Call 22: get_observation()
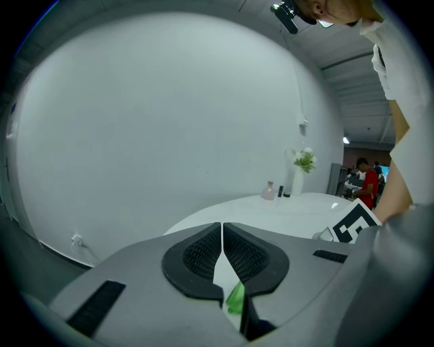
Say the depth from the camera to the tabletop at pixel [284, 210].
43.0 cm
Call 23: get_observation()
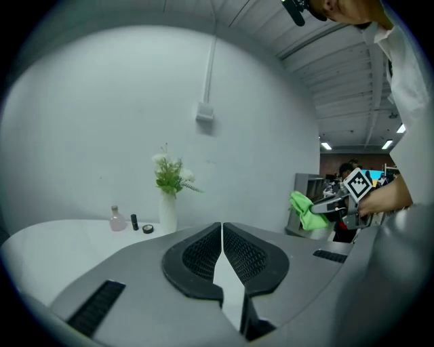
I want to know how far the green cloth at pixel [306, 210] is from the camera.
24.9 cm
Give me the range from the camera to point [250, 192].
69.1 cm
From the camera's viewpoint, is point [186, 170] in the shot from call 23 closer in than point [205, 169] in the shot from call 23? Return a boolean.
true
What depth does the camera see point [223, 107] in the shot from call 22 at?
47.3 cm
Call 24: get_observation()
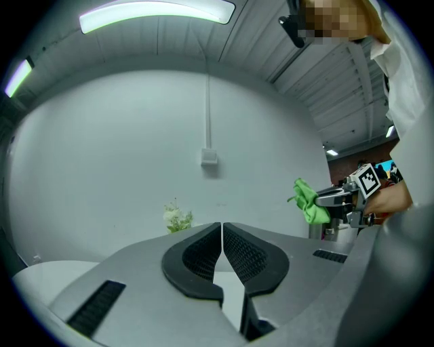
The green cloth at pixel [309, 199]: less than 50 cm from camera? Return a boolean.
true
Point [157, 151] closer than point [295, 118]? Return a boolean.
true
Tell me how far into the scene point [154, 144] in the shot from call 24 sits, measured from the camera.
49.3 cm
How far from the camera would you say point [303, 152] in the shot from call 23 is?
101.7 cm
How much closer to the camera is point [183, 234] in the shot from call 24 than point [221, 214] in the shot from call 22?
31.8 cm
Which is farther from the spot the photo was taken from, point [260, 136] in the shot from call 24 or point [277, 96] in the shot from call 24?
point [277, 96] in the shot from call 24
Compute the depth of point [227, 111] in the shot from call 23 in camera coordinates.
57.8 cm
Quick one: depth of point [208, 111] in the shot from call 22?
45.4 cm
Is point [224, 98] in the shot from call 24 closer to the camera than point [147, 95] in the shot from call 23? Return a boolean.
false
